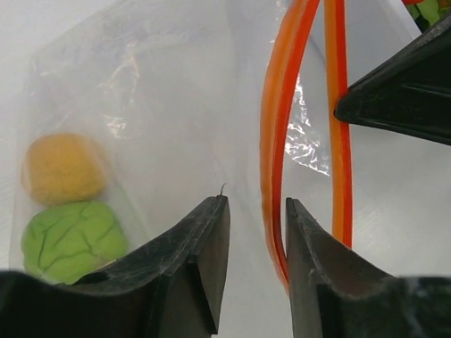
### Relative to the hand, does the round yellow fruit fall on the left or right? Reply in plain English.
I'd say left.

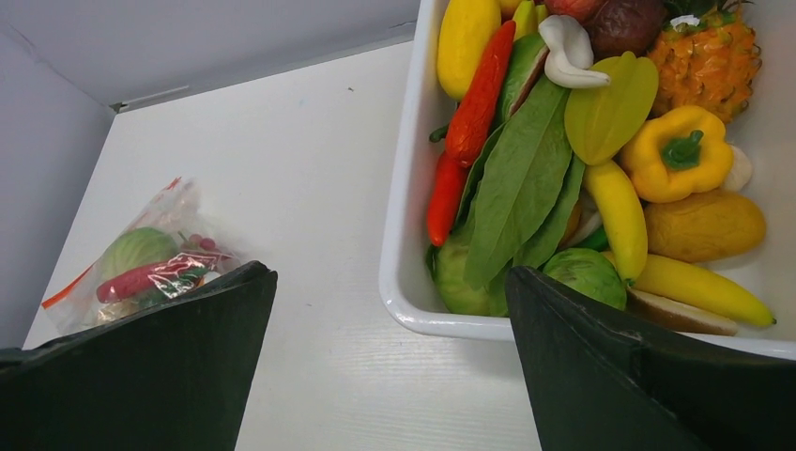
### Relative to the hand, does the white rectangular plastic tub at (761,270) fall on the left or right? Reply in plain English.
I'd say right.

